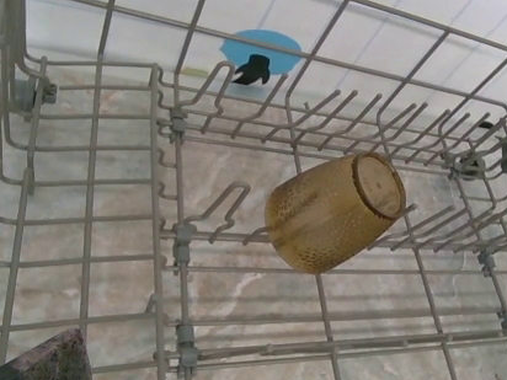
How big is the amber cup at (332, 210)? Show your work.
Physical size ~ 9.9 cm
Endpoints: (273, 246), (397, 172)
Apparent size = sqrt((397 - 273)**2 + (246 - 172)**2) = 144 px
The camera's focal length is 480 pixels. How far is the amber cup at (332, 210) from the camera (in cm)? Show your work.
Depth = focal length * physical size / apparent size = 480 * 9.9 / 144 = 33.0 cm
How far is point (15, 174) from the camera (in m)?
0.353
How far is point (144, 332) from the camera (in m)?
0.338
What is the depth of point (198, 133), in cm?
45.7
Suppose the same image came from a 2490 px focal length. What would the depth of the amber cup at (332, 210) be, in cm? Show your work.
Depth = focal length * physical size / apparent size = 2490 * 9.9 / 144 = 171.2 cm
